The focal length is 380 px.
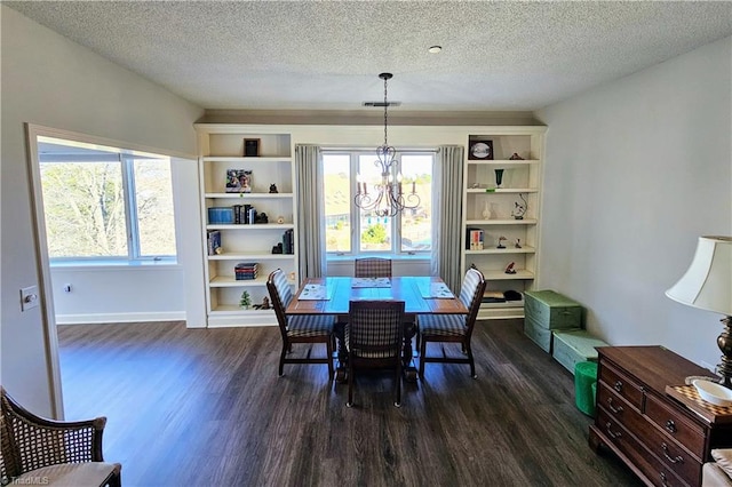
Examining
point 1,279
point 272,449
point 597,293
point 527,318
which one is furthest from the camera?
point 527,318

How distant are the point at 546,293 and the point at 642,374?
93.7 inches

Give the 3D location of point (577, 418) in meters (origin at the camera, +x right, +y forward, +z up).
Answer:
(1.61, 2.94, -1.34)

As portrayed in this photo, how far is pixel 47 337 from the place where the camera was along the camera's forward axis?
239 centimetres

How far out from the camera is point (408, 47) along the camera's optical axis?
8.69 feet

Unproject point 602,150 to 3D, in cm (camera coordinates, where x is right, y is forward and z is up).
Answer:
(229, 373, 90)

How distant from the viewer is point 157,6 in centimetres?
204

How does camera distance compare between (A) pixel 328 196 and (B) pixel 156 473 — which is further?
(A) pixel 328 196

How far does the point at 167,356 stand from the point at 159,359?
93mm

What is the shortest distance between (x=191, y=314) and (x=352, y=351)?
8.96ft

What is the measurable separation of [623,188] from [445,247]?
2.11 m

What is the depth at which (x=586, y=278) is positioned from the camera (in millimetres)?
4031

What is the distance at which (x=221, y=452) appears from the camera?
2596 millimetres

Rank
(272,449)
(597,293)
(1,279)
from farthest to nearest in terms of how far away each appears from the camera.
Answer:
(597,293)
(272,449)
(1,279)

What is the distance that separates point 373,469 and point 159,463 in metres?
1.38

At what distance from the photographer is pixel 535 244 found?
16.8ft

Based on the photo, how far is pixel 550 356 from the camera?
13.1ft

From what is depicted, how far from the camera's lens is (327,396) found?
10.8 ft

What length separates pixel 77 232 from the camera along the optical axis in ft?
16.7

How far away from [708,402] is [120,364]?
15.2 feet

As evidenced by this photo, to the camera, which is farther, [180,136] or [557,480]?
[180,136]

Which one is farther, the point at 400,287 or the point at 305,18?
the point at 400,287

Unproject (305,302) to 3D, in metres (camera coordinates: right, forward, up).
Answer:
(-0.56, 3.57, -0.55)
